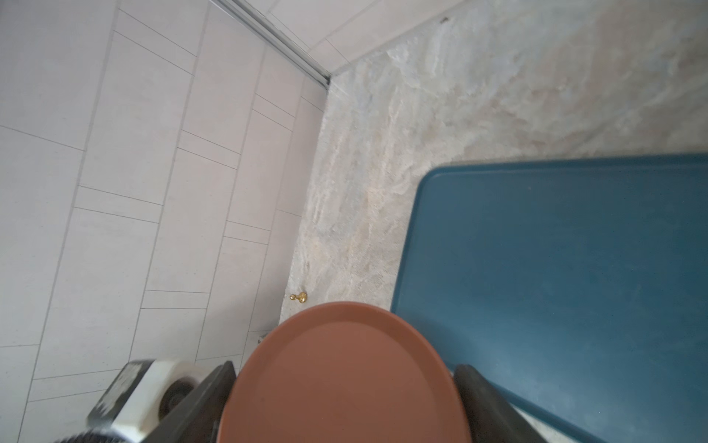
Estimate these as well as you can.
Question: Relative to the gripper's current aim, how far over and up or down is the lid at pixel (345, 375)? In centimetres, please. Answer in a sentence.
Answer: You'd go 0.0 cm to the right and 0.9 cm up.

